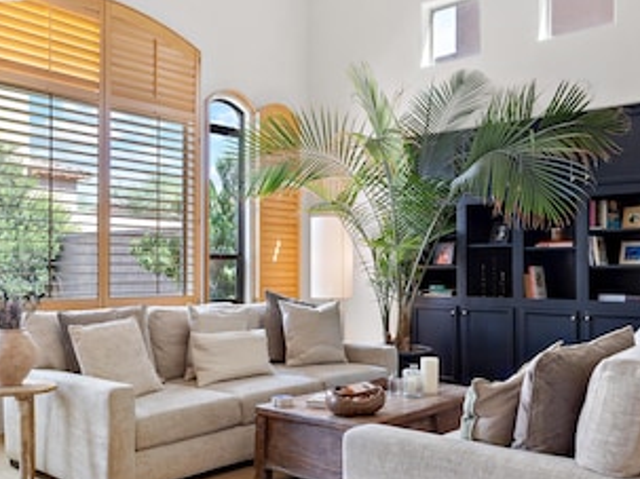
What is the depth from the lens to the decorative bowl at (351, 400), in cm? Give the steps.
Edges: (325, 403), (385, 397)
Actual size parallel to the image plane ≈ 28.0 cm
Apparent size = √((385 - 325)² + (403 - 397)²) = 60 px
Focal length ≈ 710 px
Distance = focal length · actual size / apparent size = 710 · 28.0 / 60 = 331.3 cm
